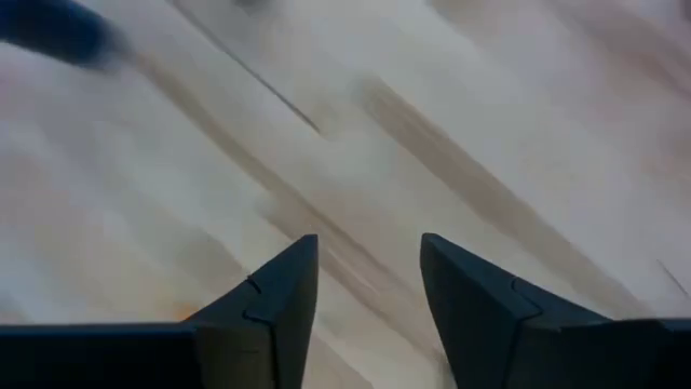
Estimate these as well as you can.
Distance of pixel 591,113 from the lens? Roughly is fine. Reply in plain English. Answer: Relative to the camera, pixel 591,113 sits at a depth of 17 centimeters.
Distance of pixel 675,125 from the lens? Roughly is fine. Reply in plain English. Answer: Relative to the camera, pixel 675,125 sits at a depth of 16 centimeters.
Distance of pixel 180,209 from the lens? Roughly is fine. Reply in plain English. Answer: Relative to the camera, pixel 180,209 sits at a depth of 21 centimeters.
Distance of pixel 87,146 from the lens? Roughly is fine. Reply in plain English. Answer: Relative to the camera, pixel 87,146 sits at a depth of 22 centimeters.
Distance of pixel 448,182 from the lens? Roughly is fine. Reply in plain English. Answer: Relative to the camera, pixel 448,182 sits at a depth of 18 centimeters.
